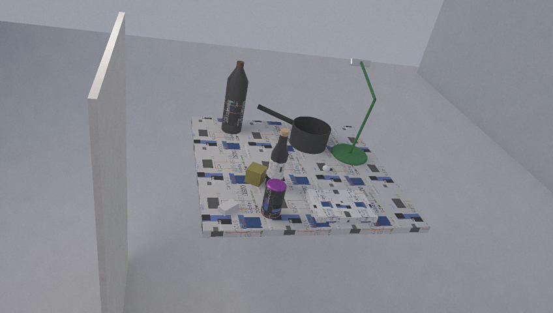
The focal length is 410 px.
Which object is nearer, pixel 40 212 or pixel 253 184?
pixel 253 184

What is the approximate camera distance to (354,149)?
181.7 cm

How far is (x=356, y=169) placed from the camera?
1.706m

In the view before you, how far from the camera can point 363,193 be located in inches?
59.62

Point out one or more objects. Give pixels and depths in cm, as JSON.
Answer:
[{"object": "block", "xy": [227, 207], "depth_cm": 131.3}, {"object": "book", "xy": [340, 206], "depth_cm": 142.3}, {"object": "bottle", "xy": [278, 157], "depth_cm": 140.5}, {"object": "can", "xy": [273, 198], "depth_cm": 128.7}]

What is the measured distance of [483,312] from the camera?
2425 mm

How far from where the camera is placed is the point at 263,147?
1723mm

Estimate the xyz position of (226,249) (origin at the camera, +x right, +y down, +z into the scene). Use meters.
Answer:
(-0.304, 0.566, 2.482)

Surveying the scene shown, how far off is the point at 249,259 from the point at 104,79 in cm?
165.3

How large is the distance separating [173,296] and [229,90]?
1154mm

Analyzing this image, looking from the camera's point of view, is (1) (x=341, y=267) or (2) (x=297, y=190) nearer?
(2) (x=297, y=190)

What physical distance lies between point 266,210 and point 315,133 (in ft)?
2.131

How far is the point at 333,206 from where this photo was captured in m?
1.415

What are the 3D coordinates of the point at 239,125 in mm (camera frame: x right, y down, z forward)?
(-159, -134, 1762)

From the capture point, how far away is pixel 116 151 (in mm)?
1409

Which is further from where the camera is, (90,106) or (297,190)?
(297,190)

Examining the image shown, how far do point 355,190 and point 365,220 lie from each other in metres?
0.151

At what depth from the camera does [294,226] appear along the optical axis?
4.347ft
